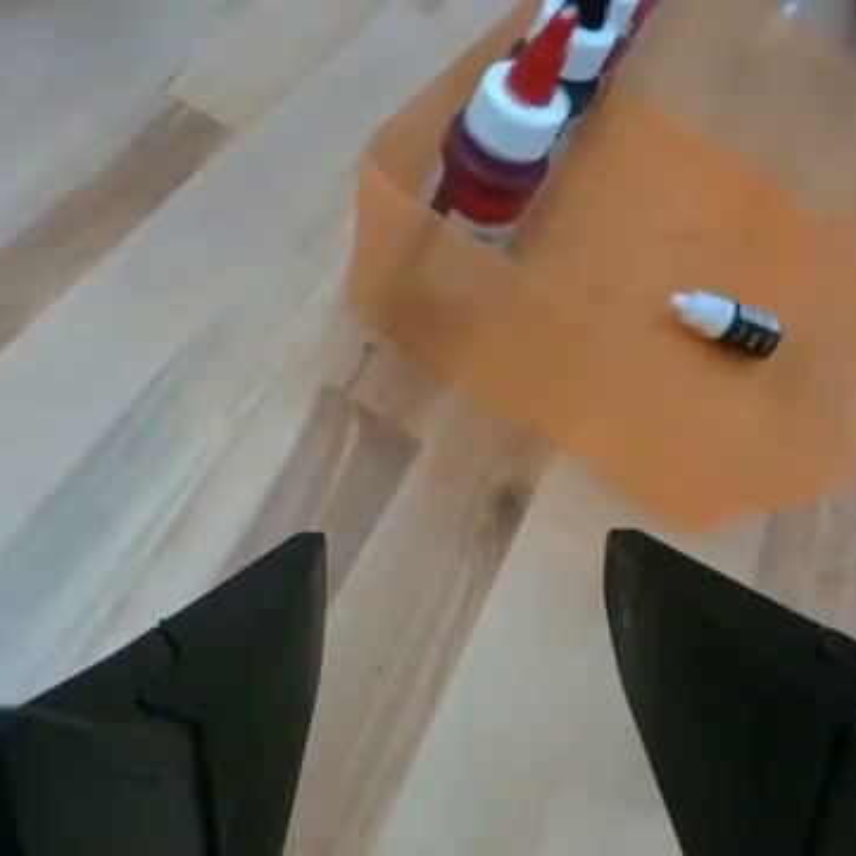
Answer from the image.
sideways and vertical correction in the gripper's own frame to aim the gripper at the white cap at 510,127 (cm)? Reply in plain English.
Go 2.0 cm right and 6.3 cm up.

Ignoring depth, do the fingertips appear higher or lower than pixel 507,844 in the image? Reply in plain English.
The fingertips are higher in the image.

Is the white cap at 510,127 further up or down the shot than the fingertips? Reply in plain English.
The white cap at 510,127 is further up in the shot.

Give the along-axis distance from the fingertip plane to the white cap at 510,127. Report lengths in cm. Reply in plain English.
14.1 cm ahead.

